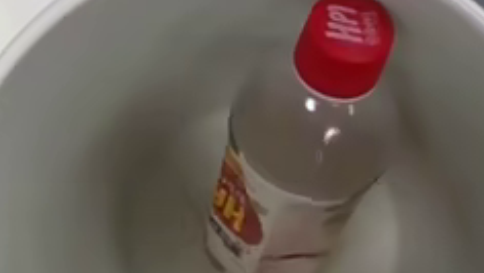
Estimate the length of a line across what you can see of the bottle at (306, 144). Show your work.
Real span ≈ 6.2 cm
Edge pixels: (236, 100), (369, 184)
Span in pixels = √((369 − 236)² + (184 − 100)²) = 157 px
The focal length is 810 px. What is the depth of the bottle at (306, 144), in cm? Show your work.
Depth = focal length × real span / span in pixels = 810 × 6.2 / 157 = 32.0 cm
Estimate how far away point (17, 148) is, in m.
0.292
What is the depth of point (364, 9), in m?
0.279
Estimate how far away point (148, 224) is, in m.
0.460
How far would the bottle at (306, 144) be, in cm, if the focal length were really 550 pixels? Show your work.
Depth = focal length × real span / span in pixels = 550 × 6.2 / 157 = 21.7 cm
